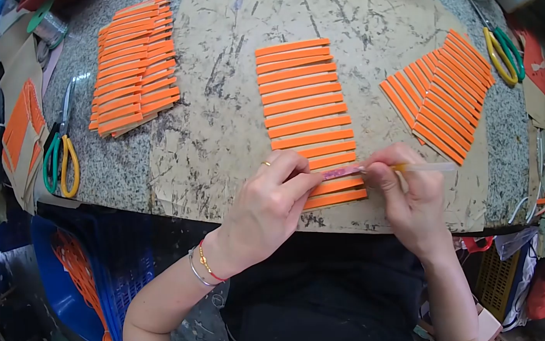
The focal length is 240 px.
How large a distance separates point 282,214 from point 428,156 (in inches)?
7.89

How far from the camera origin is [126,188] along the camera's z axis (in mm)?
291

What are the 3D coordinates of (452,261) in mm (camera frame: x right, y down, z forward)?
(193, 102, 191)

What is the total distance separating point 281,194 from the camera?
0.20 meters

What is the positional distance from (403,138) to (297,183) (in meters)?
0.15

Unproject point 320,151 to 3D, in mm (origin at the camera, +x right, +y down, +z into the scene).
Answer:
(54, -21, 262)

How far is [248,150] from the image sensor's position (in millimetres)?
274

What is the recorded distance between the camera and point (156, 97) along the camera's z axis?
0.27 meters

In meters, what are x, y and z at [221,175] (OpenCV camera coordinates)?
(-0.060, 0.006, 0.276)

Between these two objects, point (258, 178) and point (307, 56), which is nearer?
point (258, 178)

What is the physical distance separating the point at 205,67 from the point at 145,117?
10.2 centimetres

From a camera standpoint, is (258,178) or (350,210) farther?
(350,210)

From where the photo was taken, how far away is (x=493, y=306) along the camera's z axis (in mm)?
641

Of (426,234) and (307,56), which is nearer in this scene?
(426,234)

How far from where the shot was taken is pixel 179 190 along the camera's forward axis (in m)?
0.28

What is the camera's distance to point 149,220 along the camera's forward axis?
0.95m

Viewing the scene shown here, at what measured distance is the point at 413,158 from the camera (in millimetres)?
173

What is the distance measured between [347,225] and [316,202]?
0.153ft

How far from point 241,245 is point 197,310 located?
1057 mm

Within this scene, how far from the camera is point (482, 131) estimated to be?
0.24 metres

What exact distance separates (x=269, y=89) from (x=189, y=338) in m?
1.29
